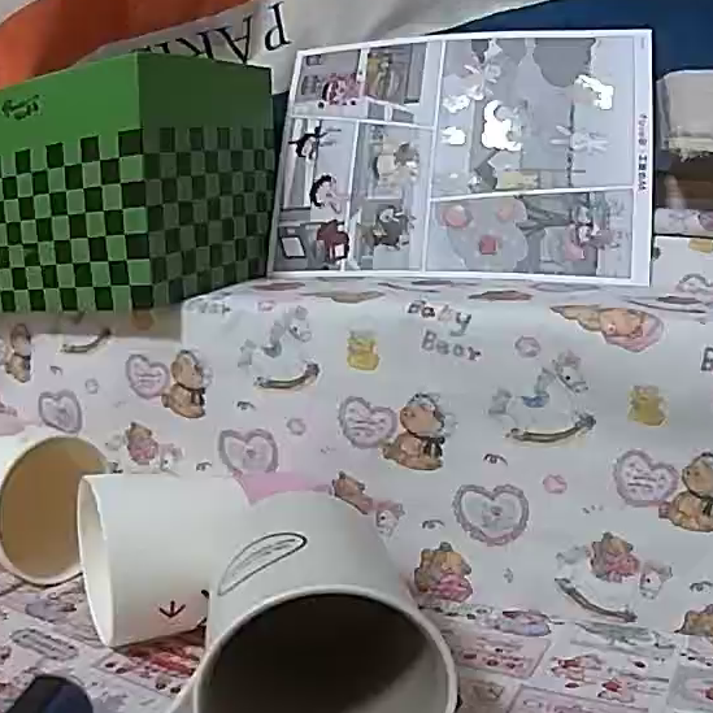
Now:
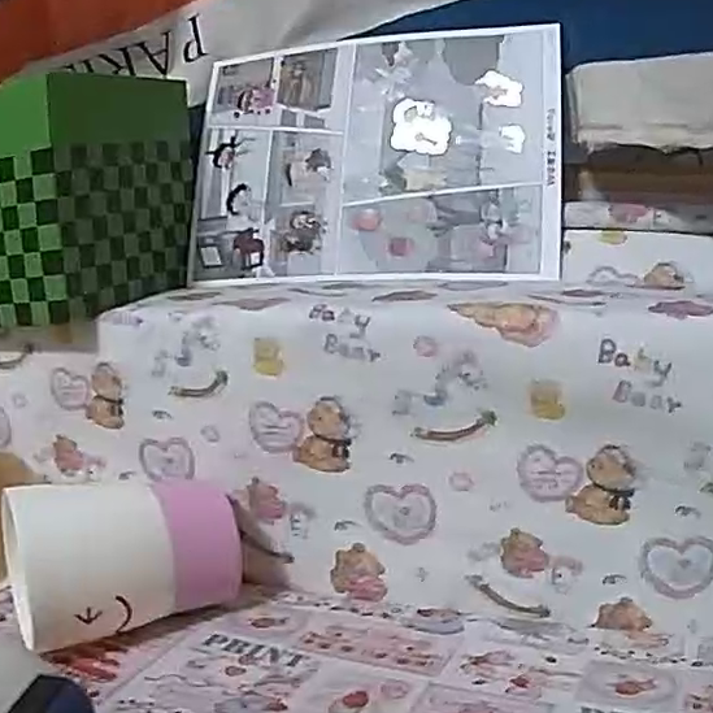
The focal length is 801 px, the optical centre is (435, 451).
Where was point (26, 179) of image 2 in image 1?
[112, 160]
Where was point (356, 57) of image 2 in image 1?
[445, 53]
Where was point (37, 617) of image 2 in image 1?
[118, 608]
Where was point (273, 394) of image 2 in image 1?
[365, 388]
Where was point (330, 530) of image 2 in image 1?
[417, 528]
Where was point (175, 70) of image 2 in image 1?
[257, 58]
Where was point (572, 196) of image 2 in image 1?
[660, 202]
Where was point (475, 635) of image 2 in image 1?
[563, 638]
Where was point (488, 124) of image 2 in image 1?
[580, 126]
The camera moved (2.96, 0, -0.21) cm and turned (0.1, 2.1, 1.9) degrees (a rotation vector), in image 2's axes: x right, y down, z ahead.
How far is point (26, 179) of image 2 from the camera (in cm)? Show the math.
Same point in image 1: (112, 160)
Lens distortion: too large to triangulate
Depth ≈ 35.3 cm
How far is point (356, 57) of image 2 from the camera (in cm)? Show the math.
Same point in image 1: (445, 53)
Lens distortion: too large to triangulate
Depth ≈ 44.6 cm
